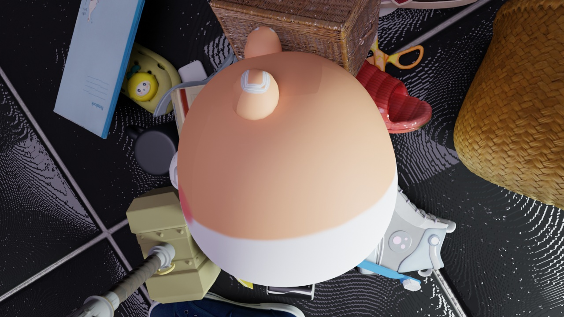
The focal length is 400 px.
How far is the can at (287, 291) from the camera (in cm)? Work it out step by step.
Opposite edges: (266, 292), (314, 292)
Physical span ≈ 8.5 cm
Span in the image = 314 - 266 = 48 px
Depth = focal length · physical span / span in the image = 400 · 8.5 / 48 = 70.8 cm
